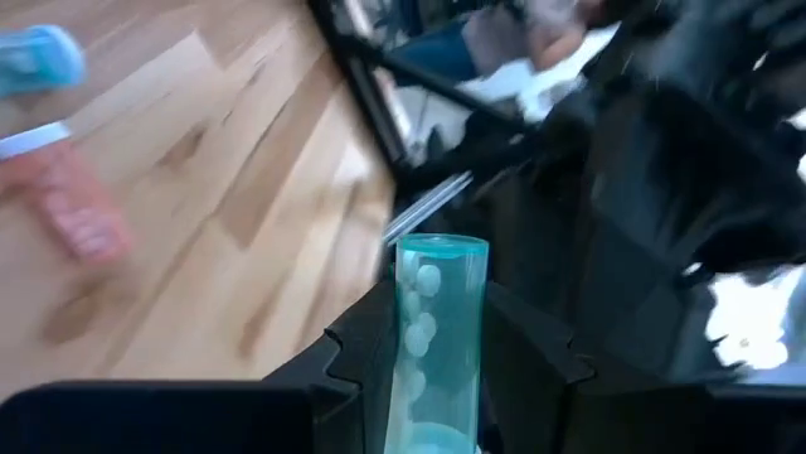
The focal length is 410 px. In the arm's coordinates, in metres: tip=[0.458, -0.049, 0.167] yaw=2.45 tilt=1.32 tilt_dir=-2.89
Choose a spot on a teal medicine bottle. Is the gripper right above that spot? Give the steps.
Teal medicine bottle: pixel (432, 331)
Spot straight below the gripper: (33, 365)
Error right in the picture ~ -0.013 m, ignoring height (the point only appears right of the landing spot because of the viewpoint)
Error up in the picture ~ -0.012 m, ignoring height (the point only appears above the landing spot because of the viewpoint)
Picture right, in the arm's axes = (cos(yaw), sin(yaw)) = (cos(2.45), sin(2.45)) = (-0.770, 0.638)
Picture up, in the arm's axes = (-sin(yaw), cos(yaw)) = (-0.638, -0.770)
Move = error right * picture right + error up * picture up = -0.013 * (-0.770, 0.638) + (-0.012) * (-0.638, -0.770) = (0.018, 0.001) m
Goal = tip + move = (0.458, -0.049) + (0.018, 0.001) = (0.476, -0.048) m
Distance to move = sqrt(0.018**2 + 0.001**2) = 0.018 m
Lined up (within 0.02 m)? 0.018 < 0.02, so yes
